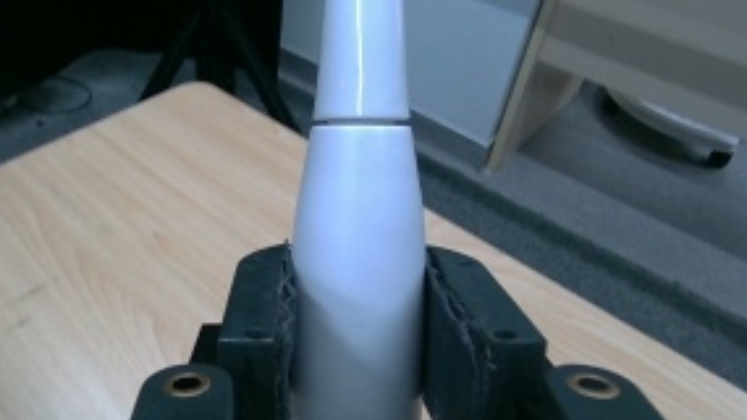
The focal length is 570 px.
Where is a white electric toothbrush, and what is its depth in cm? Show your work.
Position in the image: (357, 245)
Endpoints: (294, 256), (423, 258)
Size in pixels = √((423 − 294)² + (258 − 256)²) = 129 px
True size ≈ 2.1 cm
Distance = focal length × true size ÷ size in pixels = 570 × 2.1 ÷ 129 = 9.3 cm
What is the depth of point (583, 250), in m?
1.35
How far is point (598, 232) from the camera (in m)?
1.37
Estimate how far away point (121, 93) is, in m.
1.69
